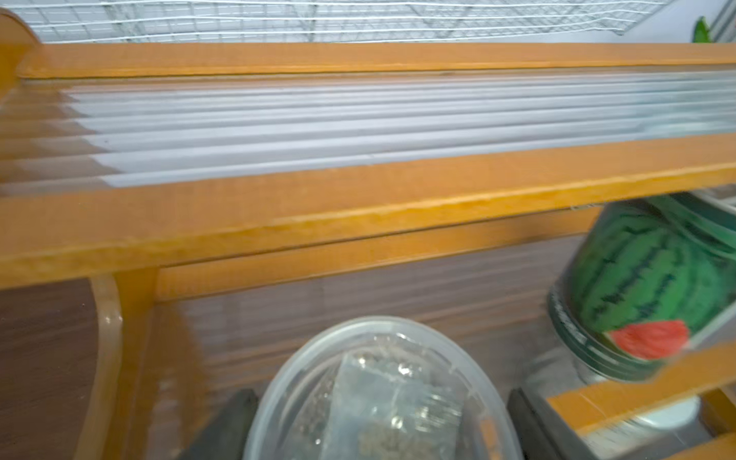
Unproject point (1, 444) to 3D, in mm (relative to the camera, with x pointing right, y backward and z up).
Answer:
(-302, -301, -164)

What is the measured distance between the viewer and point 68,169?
0.312ft

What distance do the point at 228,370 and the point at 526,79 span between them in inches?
8.36

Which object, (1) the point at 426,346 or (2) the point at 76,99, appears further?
(2) the point at 76,99

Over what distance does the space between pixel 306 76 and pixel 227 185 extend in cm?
7.5

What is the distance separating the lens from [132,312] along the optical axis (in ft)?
0.625

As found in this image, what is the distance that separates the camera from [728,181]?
12.2cm

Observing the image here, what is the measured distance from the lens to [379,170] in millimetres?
100

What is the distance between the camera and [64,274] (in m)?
0.077

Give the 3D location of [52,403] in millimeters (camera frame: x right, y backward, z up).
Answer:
(-281, -322, -144)

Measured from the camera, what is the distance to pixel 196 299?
22.5cm

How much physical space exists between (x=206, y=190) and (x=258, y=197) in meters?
0.014

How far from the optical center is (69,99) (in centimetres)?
11.8

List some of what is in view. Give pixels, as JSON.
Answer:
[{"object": "clear lidded cup", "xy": [382, 418]}]

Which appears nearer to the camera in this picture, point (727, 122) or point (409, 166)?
point (409, 166)

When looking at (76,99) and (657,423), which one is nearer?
(76,99)

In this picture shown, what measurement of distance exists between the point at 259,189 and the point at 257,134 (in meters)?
0.031

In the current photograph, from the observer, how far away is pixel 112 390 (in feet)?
0.555
